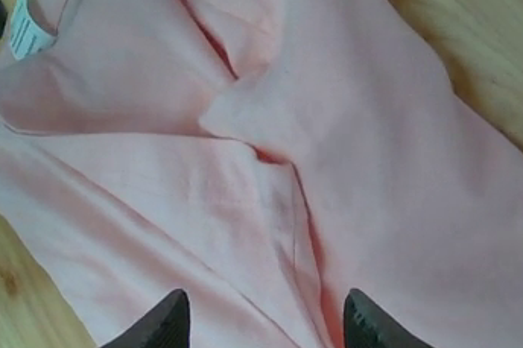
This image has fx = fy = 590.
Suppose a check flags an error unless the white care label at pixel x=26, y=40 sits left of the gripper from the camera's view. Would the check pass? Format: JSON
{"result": "yes"}
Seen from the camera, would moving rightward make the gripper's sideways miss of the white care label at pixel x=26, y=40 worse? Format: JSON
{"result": "yes"}
